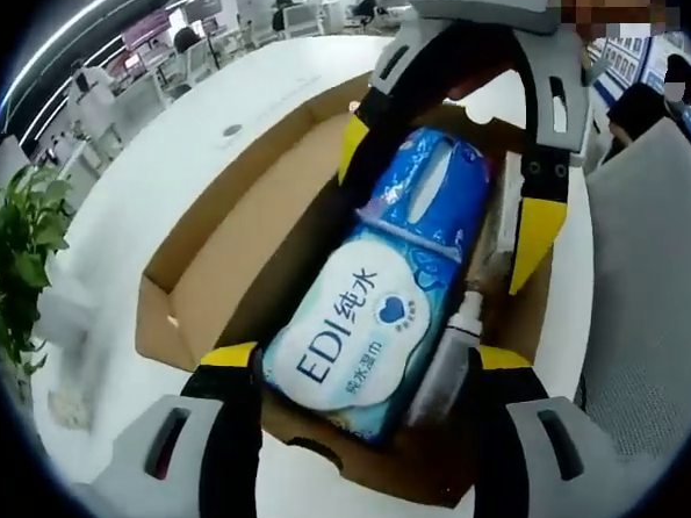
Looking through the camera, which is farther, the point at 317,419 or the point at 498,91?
the point at 498,91

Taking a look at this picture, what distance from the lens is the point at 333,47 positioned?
57.2 cm

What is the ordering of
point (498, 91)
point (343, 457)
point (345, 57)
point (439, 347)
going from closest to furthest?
point (343, 457) < point (439, 347) < point (498, 91) < point (345, 57)

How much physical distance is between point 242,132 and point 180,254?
0.868 ft

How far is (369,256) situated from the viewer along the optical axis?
158mm

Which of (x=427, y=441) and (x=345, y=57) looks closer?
(x=427, y=441)

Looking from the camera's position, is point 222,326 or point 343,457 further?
point 222,326

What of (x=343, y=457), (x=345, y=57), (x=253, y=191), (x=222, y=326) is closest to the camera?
(x=343, y=457)

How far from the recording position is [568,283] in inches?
7.04

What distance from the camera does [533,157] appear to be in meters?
0.072

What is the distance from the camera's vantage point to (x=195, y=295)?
17.9cm

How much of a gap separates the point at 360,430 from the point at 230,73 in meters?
0.985

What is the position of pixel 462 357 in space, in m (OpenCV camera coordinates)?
(0.082, 0.071, 0.151)

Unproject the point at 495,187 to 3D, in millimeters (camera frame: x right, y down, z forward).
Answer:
(150, -71, 207)

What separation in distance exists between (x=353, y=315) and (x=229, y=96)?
63.8cm

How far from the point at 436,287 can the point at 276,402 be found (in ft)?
0.411

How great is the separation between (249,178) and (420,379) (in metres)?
0.260

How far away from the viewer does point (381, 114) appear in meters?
0.120

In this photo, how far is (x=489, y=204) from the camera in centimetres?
21.2

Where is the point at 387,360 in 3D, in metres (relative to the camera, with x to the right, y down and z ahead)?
(0.023, 0.057, 0.129)

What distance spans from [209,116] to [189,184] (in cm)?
24.9

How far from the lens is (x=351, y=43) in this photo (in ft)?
1.886

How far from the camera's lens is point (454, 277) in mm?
165
